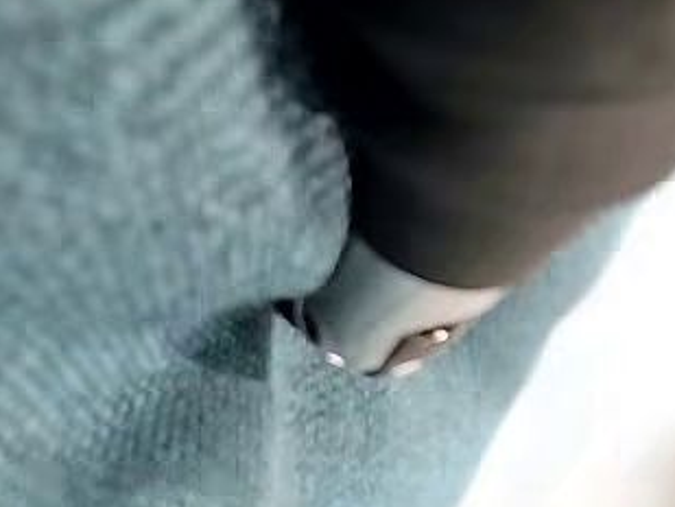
i need the depth for the spot at pixel 370,466
Roughly is fine. -> 12 cm
Depth reading at the spot at pixel 601,145? Roughly is fine. -> 7 cm
Estimate, in the real 3D scene, the distance from the spot at pixel 51,307 to the spot at pixel 444,186. Roughly is fine. -> 4 cm
Tell me how far into the scene the spot at pixel 51,307 sits, measured from the camera. Roughly is fine. -> 6 cm
What is the depth value of the spot at pixel 444,186? Roughly is fine. -> 8 cm
What is the distance between the camera and the spot at pixel 219,71? Roughly is fine. -> 6 cm
I want to know how far the spot at pixel 105,357 is from the camera. Roughly is fine. -> 7 cm
